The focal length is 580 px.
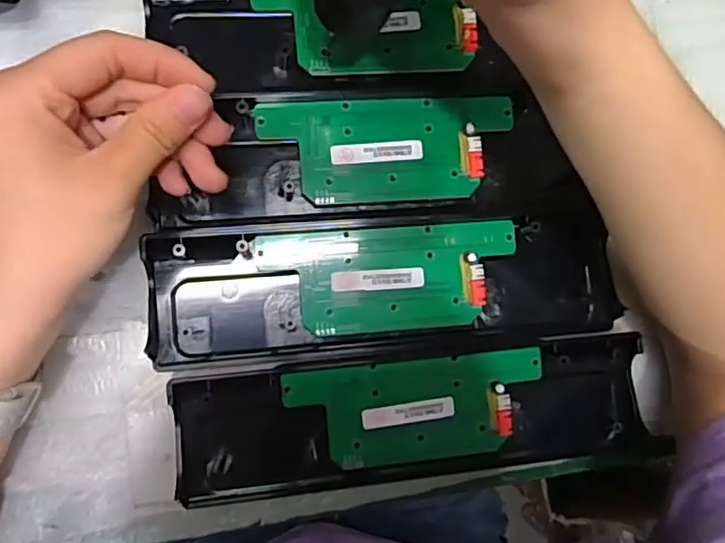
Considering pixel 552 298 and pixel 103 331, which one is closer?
pixel 103 331

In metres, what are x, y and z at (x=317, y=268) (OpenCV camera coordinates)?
(-0.023, -0.001, 0.303)

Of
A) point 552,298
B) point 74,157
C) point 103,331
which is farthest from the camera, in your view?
point 552,298

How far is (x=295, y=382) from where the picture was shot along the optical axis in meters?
0.297

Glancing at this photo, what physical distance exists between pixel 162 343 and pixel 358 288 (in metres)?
0.103

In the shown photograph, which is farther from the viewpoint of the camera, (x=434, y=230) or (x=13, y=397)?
(x=434, y=230)

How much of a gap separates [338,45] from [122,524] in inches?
10.74

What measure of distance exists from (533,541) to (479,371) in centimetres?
96.6

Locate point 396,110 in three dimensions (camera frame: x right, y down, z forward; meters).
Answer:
(0.018, -0.086, 0.312)

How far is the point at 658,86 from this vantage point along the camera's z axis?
0.671 ft

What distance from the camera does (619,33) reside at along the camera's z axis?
18.9cm

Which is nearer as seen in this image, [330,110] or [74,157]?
[74,157]

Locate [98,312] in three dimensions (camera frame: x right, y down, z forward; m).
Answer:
(-0.135, 0.021, 0.299)

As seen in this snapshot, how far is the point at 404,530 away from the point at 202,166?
13.98 inches

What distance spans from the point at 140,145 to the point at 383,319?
0.146 metres

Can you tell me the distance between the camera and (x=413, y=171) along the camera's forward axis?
312 mm

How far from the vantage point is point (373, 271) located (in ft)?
1.004

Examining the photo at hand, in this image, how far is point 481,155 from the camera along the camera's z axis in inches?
12.20

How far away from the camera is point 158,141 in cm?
23.1

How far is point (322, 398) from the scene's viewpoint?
0.298 m

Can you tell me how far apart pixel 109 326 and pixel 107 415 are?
45 millimetres

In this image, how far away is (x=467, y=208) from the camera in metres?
0.324

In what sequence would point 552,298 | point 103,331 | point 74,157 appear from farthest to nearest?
point 552,298 → point 103,331 → point 74,157
